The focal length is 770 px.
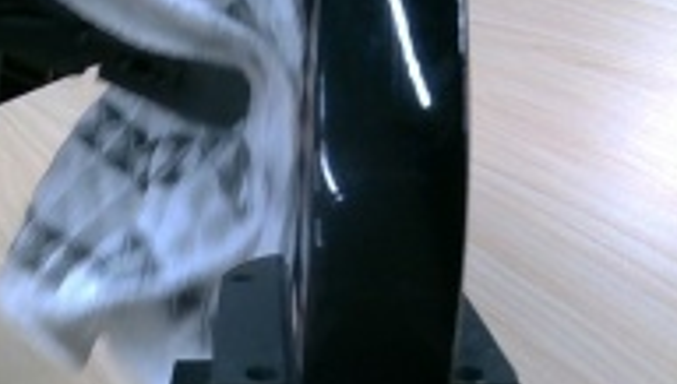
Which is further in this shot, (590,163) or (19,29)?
(590,163)

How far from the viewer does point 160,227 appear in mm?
178

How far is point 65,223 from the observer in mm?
188

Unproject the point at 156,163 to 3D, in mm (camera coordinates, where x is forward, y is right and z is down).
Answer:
(190, -46, -7)

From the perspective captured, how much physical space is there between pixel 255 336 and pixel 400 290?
0.02 m

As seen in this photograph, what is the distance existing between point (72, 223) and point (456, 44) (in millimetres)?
142

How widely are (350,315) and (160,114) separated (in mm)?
136

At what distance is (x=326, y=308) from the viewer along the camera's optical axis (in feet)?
0.23

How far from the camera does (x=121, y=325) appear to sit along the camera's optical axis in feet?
0.56

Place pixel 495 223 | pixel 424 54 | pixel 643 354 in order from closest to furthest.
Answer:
1. pixel 424 54
2. pixel 643 354
3. pixel 495 223

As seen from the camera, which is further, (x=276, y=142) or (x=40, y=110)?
(x=40, y=110)

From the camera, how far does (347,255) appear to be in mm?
69

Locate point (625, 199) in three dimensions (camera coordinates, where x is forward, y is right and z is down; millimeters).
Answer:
(377, 134, 5)

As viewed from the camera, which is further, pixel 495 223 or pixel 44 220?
pixel 495 223

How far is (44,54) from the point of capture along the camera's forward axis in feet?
0.59

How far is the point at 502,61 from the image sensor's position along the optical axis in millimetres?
501

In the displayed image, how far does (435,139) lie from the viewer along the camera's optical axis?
6.9 cm

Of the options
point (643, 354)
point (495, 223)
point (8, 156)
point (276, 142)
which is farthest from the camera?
point (8, 156)

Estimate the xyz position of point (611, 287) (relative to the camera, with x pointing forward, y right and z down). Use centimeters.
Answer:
(33.0, 11.3, 4.1)

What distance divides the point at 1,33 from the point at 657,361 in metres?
0.25

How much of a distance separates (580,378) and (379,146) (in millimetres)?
250

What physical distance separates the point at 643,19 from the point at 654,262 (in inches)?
9.48

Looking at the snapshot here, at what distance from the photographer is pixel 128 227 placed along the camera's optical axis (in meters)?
0.18
